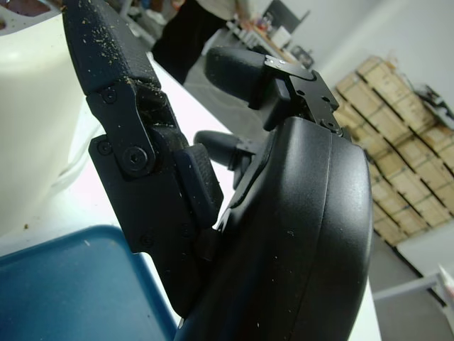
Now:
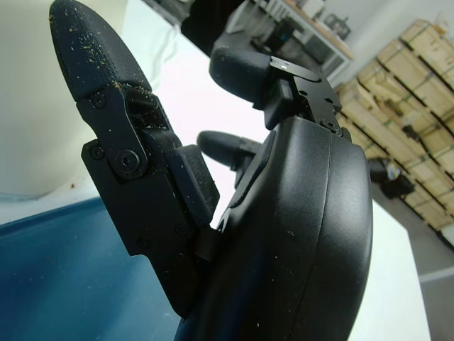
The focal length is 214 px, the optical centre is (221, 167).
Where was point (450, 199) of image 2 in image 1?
[403, 217]
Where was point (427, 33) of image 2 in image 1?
[380, 68]
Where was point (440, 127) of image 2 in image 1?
[392, 151]
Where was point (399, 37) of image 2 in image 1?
[355, 70]
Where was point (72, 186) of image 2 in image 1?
[26, 227]
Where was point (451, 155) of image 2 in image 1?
[402, 177]
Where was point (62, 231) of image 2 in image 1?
[13, 279]
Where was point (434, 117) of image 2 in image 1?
[386, 142]
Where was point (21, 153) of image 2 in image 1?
out of view
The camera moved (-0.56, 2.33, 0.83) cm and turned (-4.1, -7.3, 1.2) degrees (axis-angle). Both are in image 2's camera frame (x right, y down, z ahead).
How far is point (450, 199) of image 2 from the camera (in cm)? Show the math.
Same point in image 1: (403, 217)
Lens distortion: too large to triangulate
Depth ≈ 250.7 cm
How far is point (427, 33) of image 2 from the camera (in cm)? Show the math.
Same point in image 1: (380, 68)
Lens distortion: too large to triangulate
Depth ≈ 210.9 cm
